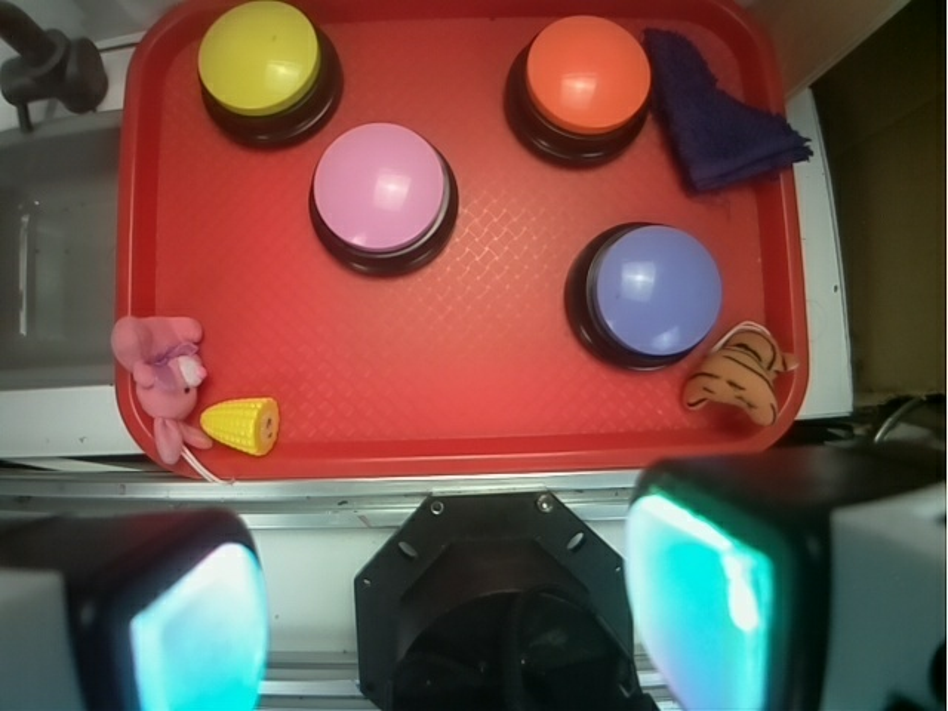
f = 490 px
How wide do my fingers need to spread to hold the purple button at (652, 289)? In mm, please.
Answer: 75 mm
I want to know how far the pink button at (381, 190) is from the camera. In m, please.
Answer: 0.264 m
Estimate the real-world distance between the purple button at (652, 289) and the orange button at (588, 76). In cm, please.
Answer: 12.5 cm
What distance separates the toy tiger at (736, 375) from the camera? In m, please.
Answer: 0.266 m
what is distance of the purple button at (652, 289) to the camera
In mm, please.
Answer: 265 mm
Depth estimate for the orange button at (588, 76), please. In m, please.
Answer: 0.266 m
